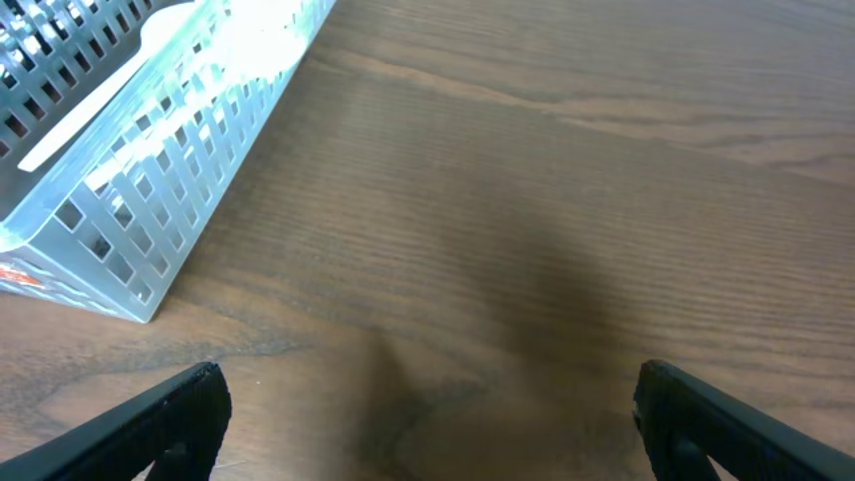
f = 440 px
1. Which way to the perforated container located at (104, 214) from the tool tip, left or right? Use a full sentence.
To reach the perforated container, the hand has to go left.
2. Along the approach axis only, how far from the fingertips to the perforated container in mm? Use a full sentence.
Depth-wise, along the approach, the perforated container lies in front of the fingers by 64 mm.
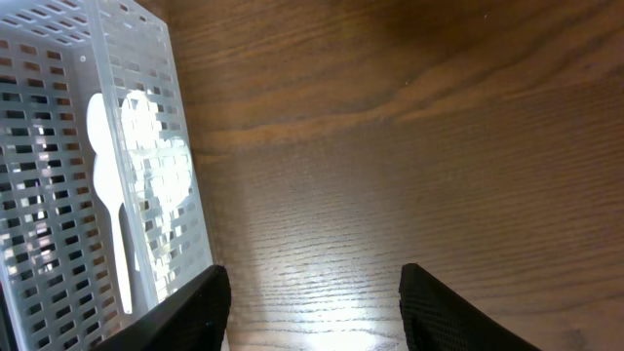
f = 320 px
3. Which way to the perforated container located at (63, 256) from the tool tip, left or right? Use a full sentence.
To reach the perforated container, the hand has to go left.
4. Along the approach axis only, how far from the fingertips to the perforated container in mm? Use a full sentence.
Depth-wise, along the approach, the perforated container lies in front of the fingers by 139 mm.
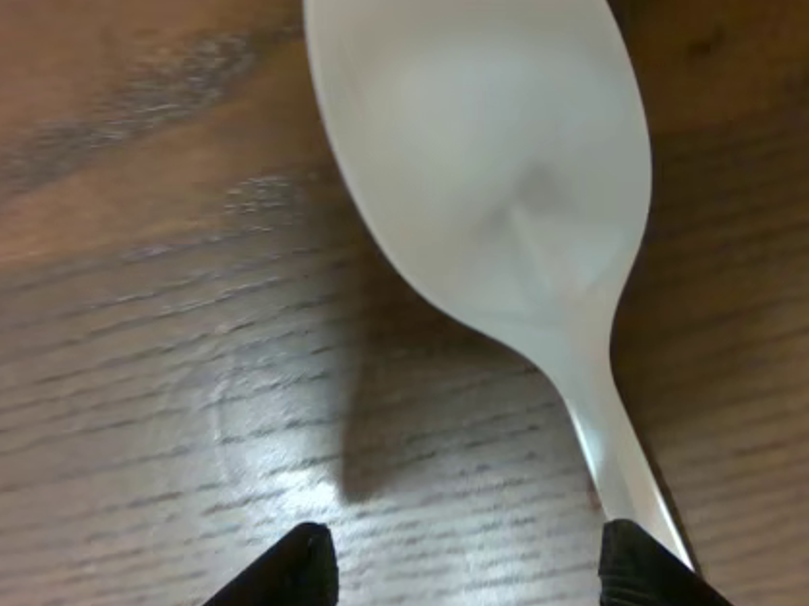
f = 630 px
5. Along the approach axis only, how far from the fingertips to the white spoon in mm? Use a full sentence.
Depth-wise, along the approach, the white spoon lies in front of the fingers by 19 mm.
